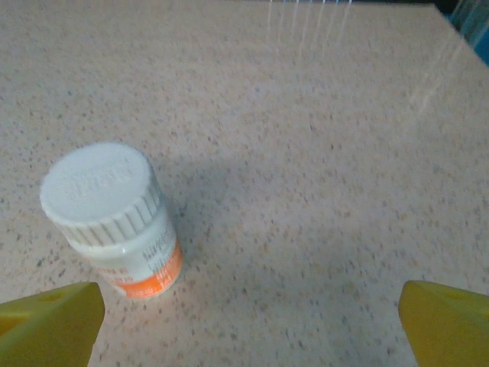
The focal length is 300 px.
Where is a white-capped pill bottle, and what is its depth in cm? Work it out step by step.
Location: (114, 218)
Edge pixels: (78, 252), (159, 187)
Apparent size = √((159 - 78)² + (252 - 187)²) = 104 px
Actual size ≈ 4.0 cm
Depth = focal length · actual size / apparent size = 300 · 4.0 / 104 = 11.5 cm
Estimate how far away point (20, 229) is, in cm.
18.8
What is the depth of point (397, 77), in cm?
31.0
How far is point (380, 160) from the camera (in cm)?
23.7
